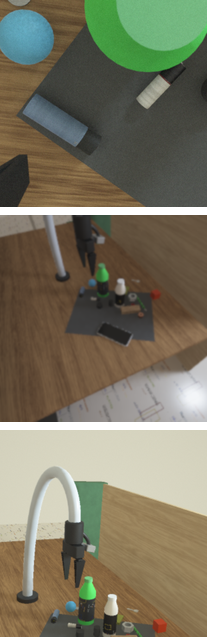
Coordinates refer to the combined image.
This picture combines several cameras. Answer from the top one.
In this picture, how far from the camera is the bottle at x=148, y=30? I'd say 0.096 m.
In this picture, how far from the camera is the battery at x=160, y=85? I'd say 0.264 m.
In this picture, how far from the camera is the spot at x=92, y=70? I'd say 0.279 m.
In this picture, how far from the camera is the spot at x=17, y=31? I'd say 0.232 m.
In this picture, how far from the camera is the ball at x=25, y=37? I'd say 0.233 m.
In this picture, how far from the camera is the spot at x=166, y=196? I'd say 0.308 m.
